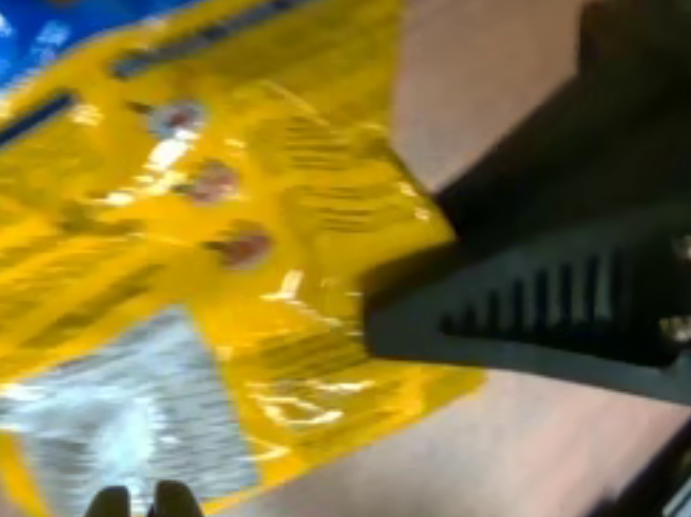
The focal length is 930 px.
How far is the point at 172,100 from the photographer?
0.509ft

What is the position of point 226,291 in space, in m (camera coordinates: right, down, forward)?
(-0.024, 0.006, 0.179)

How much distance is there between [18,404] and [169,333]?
0.035 meters

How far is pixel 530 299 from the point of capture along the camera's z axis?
0.198 m

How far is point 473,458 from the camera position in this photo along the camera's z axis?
0.458 meters

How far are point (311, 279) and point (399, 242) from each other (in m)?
0.019

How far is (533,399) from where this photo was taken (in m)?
0.484

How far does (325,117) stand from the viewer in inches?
6.56

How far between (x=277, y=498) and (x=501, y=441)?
0.145 metres

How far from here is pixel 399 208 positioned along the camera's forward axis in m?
0.184

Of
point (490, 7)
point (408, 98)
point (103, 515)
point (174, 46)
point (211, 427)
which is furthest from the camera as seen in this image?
point (490, 7)

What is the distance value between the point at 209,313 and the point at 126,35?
59 millimetres

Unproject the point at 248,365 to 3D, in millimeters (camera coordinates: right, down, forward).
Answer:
(-21, 22, 192)

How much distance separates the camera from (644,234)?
18.6cm

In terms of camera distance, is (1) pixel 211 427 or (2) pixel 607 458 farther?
(2) pixel 607 458

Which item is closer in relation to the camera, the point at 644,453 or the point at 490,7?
the point at 490,7

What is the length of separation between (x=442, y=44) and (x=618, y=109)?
0.188 m

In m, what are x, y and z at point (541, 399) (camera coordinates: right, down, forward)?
(0.093, 0.069, 0.491)

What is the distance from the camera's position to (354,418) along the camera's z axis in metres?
0.212

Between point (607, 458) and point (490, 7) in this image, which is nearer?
point (490, 7)

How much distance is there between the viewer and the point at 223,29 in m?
0.154

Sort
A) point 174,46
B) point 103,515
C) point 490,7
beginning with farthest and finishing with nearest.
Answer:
point 490,7
point 174,46
point 103,515

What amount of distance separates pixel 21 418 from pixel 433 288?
3.46 inches
